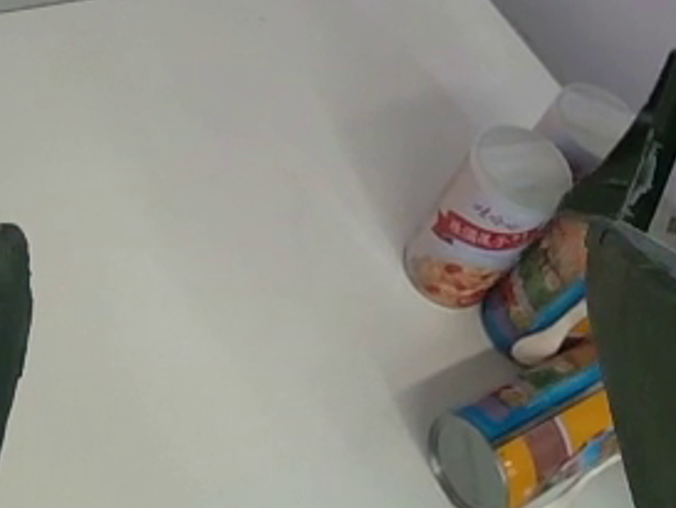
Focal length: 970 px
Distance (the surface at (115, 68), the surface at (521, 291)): 0.324 m.
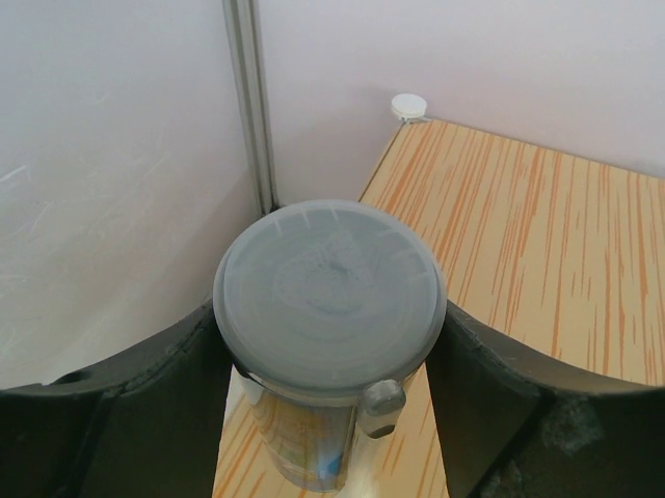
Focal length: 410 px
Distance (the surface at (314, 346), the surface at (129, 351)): 0.043 m.
